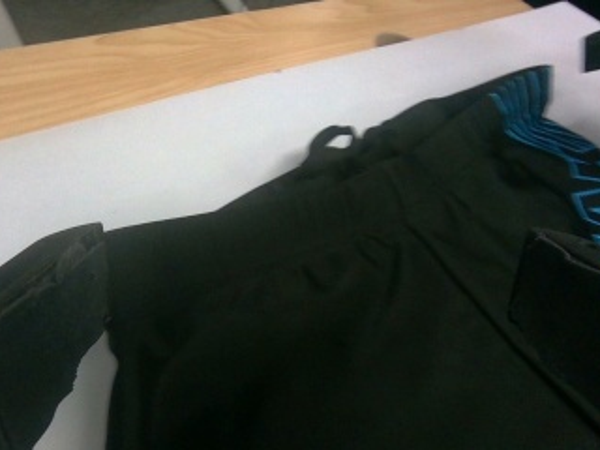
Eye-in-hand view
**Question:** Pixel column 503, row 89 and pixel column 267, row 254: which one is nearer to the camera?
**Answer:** Pixel column 267, row 254.

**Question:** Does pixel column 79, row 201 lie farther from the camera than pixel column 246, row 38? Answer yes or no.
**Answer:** No.

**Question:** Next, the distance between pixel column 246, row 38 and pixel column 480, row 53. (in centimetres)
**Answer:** 19.4 cm.

